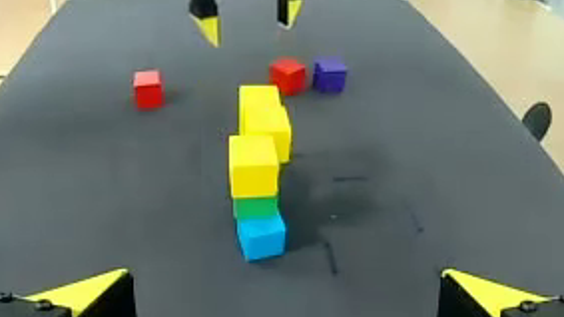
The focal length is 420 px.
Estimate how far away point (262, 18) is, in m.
0.668
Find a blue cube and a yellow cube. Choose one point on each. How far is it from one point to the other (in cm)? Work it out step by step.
Blue cube: pixel (260, 234), depth ≈ 29.2 cm
Yellow cube: pixel (252, 154), depth ≈ 27.0 cm
Offset across the image ≈ 5.8 cm
Depth offset = 29.2 - 27.0 = 2.2 cm
Straight-line distance = √(offset across the image² + depth offset²) = √(5.8² + 2.2²) = 6.2 cm
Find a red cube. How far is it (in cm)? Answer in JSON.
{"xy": [150, 92], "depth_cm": 44.1}
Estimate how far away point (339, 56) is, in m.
0.587
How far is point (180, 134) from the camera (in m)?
0.417
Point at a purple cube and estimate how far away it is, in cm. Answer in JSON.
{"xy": [331, 72], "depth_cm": 49.5}
